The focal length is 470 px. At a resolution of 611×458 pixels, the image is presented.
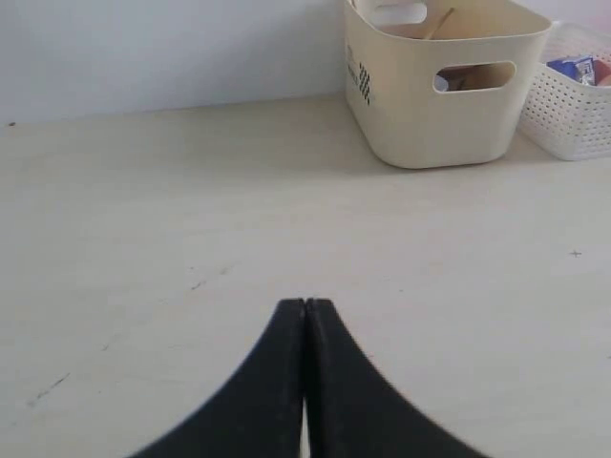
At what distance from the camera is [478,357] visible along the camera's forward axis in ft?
1.05

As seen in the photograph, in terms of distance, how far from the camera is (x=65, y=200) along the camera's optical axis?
1.602 ft

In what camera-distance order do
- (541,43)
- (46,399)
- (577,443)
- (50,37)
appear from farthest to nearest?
(50,37), (541,43), (46,399), (577,443)

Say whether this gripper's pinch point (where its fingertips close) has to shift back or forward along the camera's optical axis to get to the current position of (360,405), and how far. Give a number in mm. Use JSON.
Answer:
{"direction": "back", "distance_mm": 48}

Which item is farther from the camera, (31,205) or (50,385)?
(31,205)

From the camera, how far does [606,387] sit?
300 millimetres

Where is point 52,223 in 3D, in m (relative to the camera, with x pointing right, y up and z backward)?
(-0.243, -0.016, -0.457)

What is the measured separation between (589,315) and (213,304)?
0.28m

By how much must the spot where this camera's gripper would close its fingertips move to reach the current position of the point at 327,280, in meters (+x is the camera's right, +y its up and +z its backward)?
(0.018, -0.028, -0.265)

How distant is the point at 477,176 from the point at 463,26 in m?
0.24

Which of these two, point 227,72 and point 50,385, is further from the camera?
point 227,72

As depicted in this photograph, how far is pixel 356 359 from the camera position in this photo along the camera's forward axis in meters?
0.09

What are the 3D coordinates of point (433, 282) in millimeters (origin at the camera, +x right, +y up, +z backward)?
(105, -61, -379)

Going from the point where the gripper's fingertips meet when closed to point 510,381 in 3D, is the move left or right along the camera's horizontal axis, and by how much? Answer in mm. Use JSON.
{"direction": "right", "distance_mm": 132}

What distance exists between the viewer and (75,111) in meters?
0.64

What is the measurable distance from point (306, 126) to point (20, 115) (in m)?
0.38

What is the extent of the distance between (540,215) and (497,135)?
100 millimetres

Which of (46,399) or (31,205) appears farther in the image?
(31,205)

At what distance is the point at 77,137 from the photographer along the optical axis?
23.68 inches

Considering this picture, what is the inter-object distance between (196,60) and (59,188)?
0.804 ft

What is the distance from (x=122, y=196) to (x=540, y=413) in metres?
0.41

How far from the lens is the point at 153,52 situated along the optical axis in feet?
2.02

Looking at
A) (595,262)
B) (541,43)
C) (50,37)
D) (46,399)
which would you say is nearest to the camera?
(46,399)

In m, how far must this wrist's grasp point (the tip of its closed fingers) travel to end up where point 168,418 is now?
0.22

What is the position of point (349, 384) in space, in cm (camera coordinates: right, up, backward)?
(0.8, -2.9, -7.8)

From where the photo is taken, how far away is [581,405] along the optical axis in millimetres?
292

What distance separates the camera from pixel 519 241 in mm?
416
